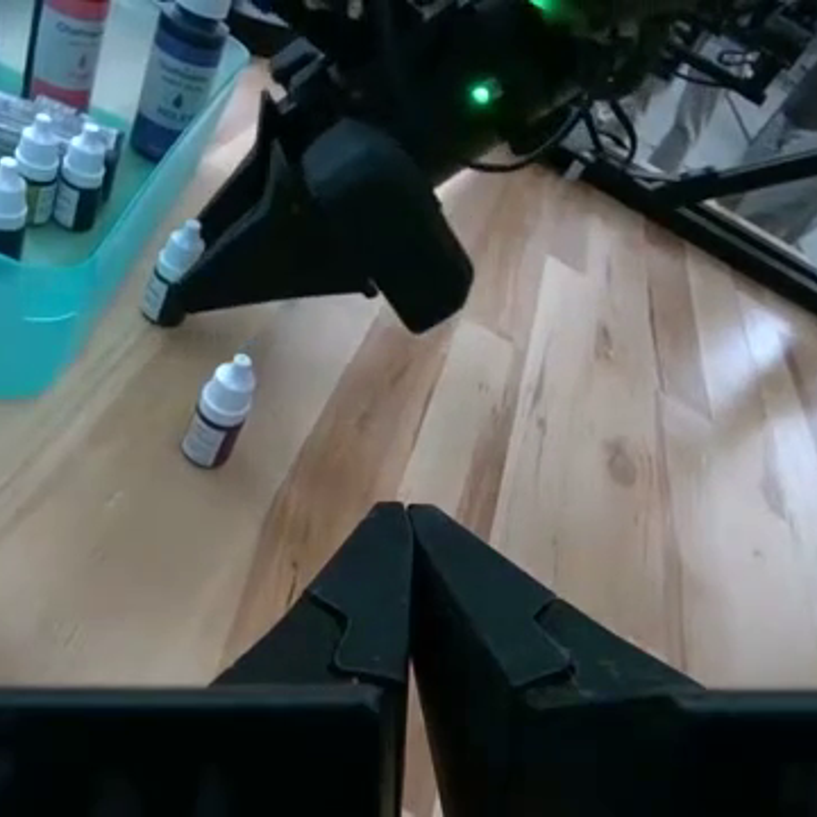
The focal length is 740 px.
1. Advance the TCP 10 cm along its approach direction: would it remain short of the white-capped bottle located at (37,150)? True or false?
True
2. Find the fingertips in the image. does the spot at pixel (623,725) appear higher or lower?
Lower
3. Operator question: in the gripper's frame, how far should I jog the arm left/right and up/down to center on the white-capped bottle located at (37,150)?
0.145 m to the left, then 0.055 m up
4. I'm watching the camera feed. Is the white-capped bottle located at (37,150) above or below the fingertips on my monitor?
Above
